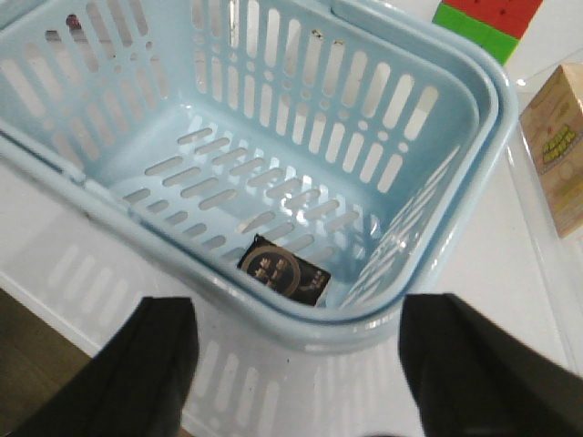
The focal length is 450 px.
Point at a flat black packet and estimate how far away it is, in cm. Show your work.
Location: (284, 270)
Edge pixels: (246, 251), (322, 293)
Apparent size = sqrt((322 - 246)^2 + (293 - 251)^2) = 87 px
Real size ≈ 7.1 cm
Distance from the camera = focal length * real size / apparent size = 450 * 7.1 / 87 = 36.7 cm
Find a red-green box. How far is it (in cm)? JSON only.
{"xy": [487, 18], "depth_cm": 45.4}
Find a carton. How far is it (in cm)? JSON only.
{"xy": [560, 137], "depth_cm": 43.6}
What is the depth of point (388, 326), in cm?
19.8
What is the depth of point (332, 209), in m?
0.433
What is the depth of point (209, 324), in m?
0.376
